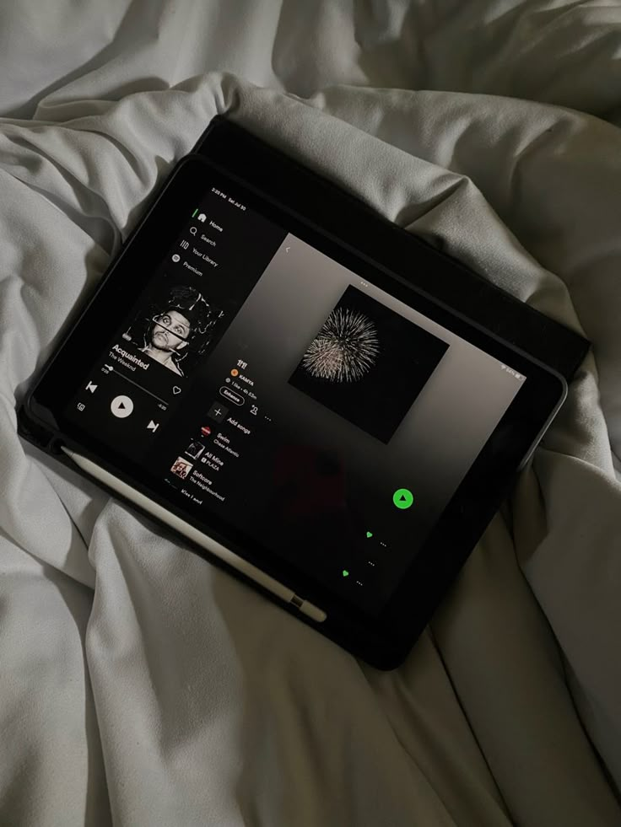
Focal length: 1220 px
Do you know how wide the tablet is? [millimetres] Return JSON.
Answer:
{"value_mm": 200}
Camera-to-apple pencil range? [millimetres] Return JSON.
Answer:
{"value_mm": 677}
Please, the length of the apple pencil? [millimetres] Return JSON.
Answer:
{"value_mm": 171}
For this image, determine the depth of the tablet. [millimetres] Return JSON.
Answer:
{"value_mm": 682}
